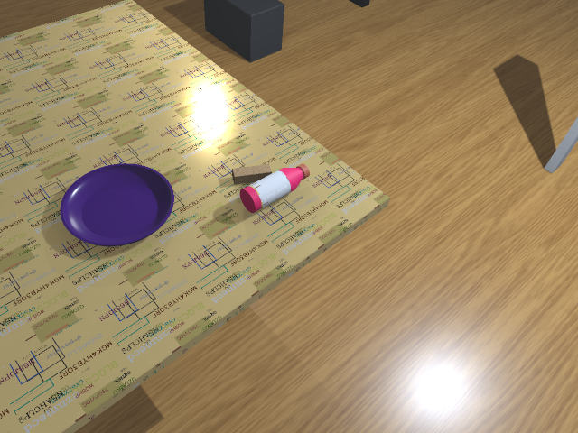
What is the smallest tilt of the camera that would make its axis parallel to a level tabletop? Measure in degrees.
50
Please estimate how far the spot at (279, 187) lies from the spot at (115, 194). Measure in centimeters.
33
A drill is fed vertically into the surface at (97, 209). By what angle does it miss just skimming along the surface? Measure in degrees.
90
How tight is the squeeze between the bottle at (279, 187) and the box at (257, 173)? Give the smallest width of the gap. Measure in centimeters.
1
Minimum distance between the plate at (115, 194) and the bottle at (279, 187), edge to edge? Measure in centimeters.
13
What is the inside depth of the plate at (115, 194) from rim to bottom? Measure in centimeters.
2
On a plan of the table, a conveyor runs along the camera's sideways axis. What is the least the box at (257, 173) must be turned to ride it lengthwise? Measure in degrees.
14
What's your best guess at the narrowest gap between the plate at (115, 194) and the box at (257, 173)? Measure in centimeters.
13
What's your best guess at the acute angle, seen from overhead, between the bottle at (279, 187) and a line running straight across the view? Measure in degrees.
40
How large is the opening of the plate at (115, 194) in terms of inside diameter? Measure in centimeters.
20
